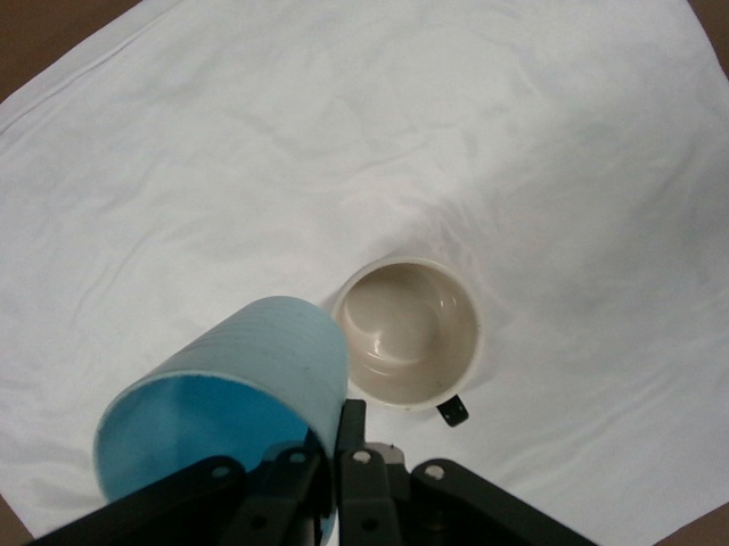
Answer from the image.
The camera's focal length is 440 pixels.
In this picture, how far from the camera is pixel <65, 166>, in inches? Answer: 12.7 in
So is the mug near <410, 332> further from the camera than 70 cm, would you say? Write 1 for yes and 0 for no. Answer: 0
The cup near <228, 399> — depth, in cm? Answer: 18.9 cm
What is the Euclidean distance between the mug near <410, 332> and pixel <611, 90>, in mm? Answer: 239 mm
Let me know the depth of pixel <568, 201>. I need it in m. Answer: 0.340 m
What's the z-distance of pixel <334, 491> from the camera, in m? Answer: 0.128 m
